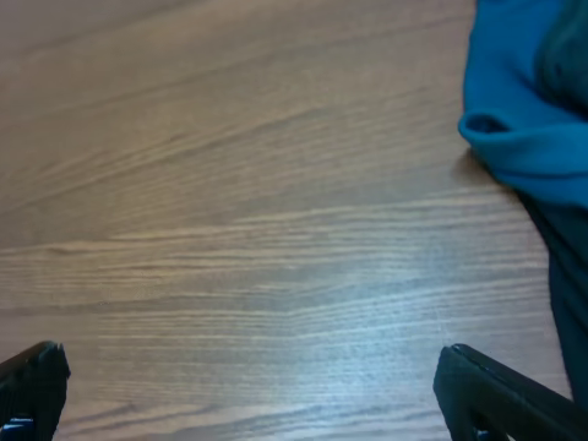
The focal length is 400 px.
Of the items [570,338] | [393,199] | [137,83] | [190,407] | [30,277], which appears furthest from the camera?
[137,83]

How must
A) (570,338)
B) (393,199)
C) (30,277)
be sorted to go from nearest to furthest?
(570,338) → (393,199) → (30,277)

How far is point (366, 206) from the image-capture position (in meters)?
0.359

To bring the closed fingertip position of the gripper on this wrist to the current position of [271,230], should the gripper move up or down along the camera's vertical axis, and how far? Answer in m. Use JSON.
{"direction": "up", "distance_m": 0.025}

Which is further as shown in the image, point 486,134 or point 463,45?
point 463,45

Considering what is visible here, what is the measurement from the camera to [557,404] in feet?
0.223

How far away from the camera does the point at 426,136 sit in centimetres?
37.8

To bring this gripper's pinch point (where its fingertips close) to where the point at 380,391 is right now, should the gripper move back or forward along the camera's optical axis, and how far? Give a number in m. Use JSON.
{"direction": "forward", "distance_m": 0.198}

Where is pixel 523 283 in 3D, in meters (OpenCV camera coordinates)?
(0.165, 0.046, 0.305)

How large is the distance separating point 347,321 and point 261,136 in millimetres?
212

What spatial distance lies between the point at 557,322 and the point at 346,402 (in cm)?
15.3

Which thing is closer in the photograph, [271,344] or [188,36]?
[271,344]

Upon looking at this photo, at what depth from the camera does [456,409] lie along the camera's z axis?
0.092 meters

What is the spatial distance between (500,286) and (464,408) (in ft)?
0.811

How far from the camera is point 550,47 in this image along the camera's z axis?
1.097ft

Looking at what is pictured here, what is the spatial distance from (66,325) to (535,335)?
39.9cm

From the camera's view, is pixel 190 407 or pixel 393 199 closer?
pixel 190 407

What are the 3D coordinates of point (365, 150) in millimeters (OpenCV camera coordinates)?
(67, -67, 386)

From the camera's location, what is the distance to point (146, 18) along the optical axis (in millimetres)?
578

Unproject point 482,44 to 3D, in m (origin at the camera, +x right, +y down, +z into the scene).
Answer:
(0.172, -0.163, 0.385)

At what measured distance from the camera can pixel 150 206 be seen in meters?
0.414

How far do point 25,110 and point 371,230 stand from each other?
537mm

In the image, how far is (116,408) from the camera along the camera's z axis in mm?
325

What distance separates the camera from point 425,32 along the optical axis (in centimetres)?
43.6

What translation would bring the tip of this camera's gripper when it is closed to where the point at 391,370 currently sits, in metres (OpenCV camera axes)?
(0.080, 0.074, 0.202)

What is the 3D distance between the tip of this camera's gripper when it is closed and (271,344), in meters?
0.238

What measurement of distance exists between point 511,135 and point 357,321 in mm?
176
